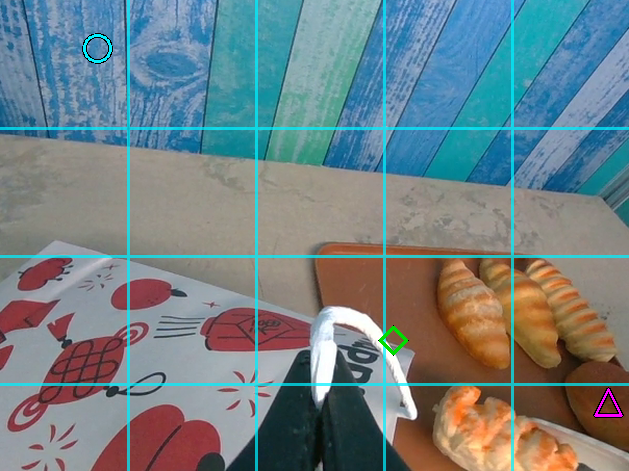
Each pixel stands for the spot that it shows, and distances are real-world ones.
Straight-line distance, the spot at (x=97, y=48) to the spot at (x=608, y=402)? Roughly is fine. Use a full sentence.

The spot at (x=97, y=48) and the spot at (x=608, y=402) are 675 mm apart.

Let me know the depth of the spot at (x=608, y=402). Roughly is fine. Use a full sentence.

The spot at (x=608, y=402) lies at roughly 418 mm from the camera.

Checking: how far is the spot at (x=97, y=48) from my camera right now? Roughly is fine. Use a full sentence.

The spot at (x=97, y=48) lies at roughly 456 mm from the camera.

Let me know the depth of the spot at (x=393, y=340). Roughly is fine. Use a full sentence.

The camera sees the spot at (x=393, y=340) at a depth of 443 mm.

